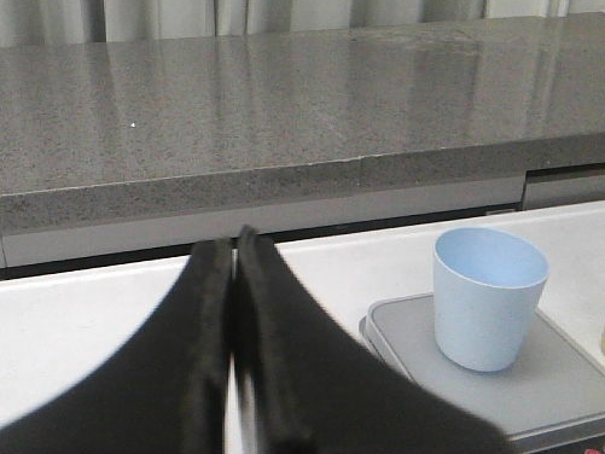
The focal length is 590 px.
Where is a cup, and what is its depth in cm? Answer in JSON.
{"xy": [488, 313], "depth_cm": 40.7}
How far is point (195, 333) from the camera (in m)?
0.08
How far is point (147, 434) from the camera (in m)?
0.06
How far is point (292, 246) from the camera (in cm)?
65.0
